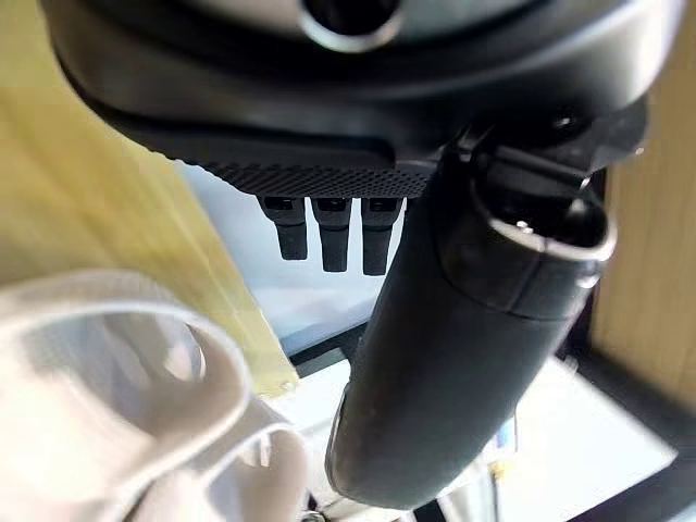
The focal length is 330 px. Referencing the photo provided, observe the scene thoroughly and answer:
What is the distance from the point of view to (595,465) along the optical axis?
9.52 inches

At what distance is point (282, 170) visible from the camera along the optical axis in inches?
2.80

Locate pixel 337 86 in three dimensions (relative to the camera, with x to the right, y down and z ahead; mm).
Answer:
(-4, -25, 44)

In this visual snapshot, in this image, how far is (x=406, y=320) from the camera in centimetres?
6.3

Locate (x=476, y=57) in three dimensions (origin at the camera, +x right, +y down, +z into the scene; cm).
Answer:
(1.4, -2.6, 4.0)

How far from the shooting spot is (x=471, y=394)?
65 millimetres

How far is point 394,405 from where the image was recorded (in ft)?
0.240

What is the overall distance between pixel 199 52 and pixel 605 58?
0.162ft

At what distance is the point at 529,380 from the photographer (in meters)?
0.065

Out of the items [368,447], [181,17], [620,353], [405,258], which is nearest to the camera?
[181,17]

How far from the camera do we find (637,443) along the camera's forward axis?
0.757 feet

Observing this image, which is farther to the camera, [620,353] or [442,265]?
[620,353]

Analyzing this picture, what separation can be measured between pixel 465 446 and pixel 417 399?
0.78 inches

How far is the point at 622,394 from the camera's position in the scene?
0.241 m

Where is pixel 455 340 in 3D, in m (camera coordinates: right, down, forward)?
(0.016, 0.012, 0.059)

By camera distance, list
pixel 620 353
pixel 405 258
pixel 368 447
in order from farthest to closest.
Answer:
pixel 620 353
pixel 368 447
pixel 405 258

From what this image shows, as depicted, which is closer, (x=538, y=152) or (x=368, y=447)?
(x=538, y=152)

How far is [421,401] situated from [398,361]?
1.0 cm

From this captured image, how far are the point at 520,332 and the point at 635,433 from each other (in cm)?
26.5

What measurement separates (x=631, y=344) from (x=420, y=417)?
0.222m

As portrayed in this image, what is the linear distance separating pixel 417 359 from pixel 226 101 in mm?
54

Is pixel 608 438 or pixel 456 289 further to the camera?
pixel 608 438

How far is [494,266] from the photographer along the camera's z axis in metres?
0.051
